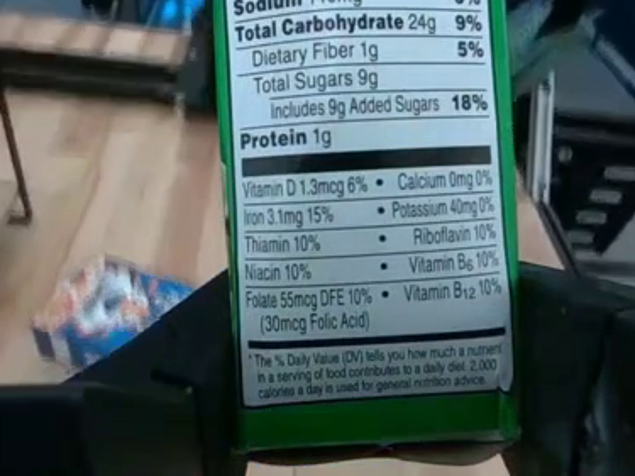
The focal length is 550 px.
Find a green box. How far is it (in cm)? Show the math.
Location: (361, 17)
Edge pixels: (224, 162), (512, 148)
Span in pixels = √((512 − 224)² + (162 − 148)²) = 288 px
Physical span ≈ 3.8 cm
Distance = focal length × physical span / span in pixels = 550 × 3.8 / 288 = 7.3 cm
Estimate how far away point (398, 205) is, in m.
0.072
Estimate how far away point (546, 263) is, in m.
0.554
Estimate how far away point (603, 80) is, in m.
2.788
